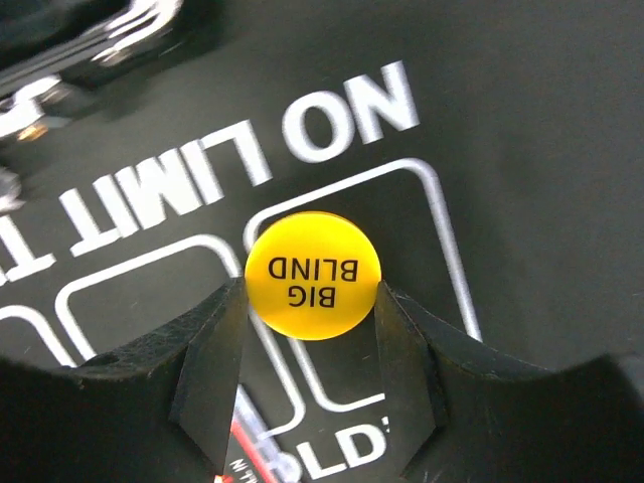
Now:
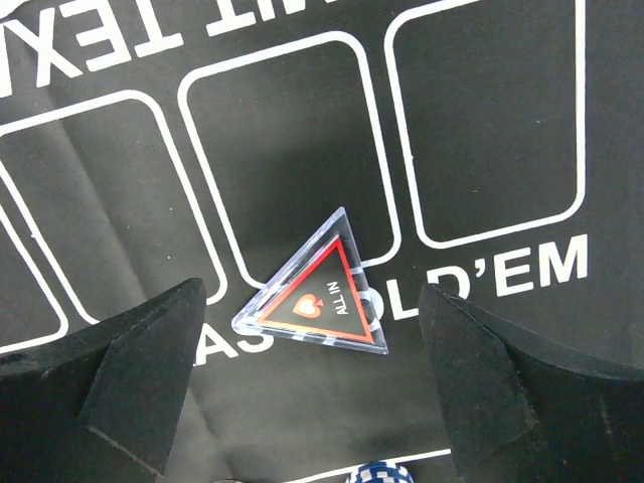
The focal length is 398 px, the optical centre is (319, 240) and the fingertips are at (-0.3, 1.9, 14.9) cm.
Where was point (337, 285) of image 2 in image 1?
[243, 462]
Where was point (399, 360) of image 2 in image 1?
out of view
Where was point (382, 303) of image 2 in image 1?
[298, 466]
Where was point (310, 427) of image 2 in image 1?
out of view
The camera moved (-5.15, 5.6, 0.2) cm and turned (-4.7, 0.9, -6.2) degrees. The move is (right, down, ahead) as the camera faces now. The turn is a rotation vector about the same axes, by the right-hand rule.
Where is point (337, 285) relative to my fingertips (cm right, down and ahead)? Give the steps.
Same point in image 1: (243, 462)
Lens distortion: small
Corrected for the turn = (243, 462) rotated by (4.7, -0.9, 6.2) degrees = (219, 412)
Parallax in y = 412 - 285 = 127 px
Pixels from centre = 412 - 240 = 172 px
Depth = (focal length × move down - pixels from centre × move ahead) / parallax = (398 × 5.6 - 172 × 0.2) / 127 = (2228.8 - 34.4) / 127 = 2194.4 / 127 = 17.3 cm
Right of the camera = (x - centre x) × depth / focal length = (337 - 319) × 17.3 / 398 = 0.8 cm
Down from the camera = (y - centre y) × depth / focal length = (285 - 240) × 17.3 / 398 = 2.0 cm
Offset = (right, down, depth) - fingertips = (0.8, 2.0, 17.3) - (-0.3, 1.9, 14.9) = (1.1, 0.1, 2.4) cm
Between the fingers? no
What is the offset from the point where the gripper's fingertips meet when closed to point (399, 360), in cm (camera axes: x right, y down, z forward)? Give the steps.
Same point in image 1: out of view, so can't triangulate
Depth by eye ≈ 19.5 cm
Right of the camera = (x - centre x) × depth / focal length = (399 - 319) × 19.5 / 398 = 3.9 cm
Down from the camera = (y - centre y) × depth / focal length = (360 - 240) × 19.5 / 398 = 5.9 cm
Offset = (right, down, depth) - fingertips = (3.9, 5.9, 19.5) - (-0.3, 1.9, 14.9) = (4.2, 4.0, 4.6) cm
Between the fingers? no
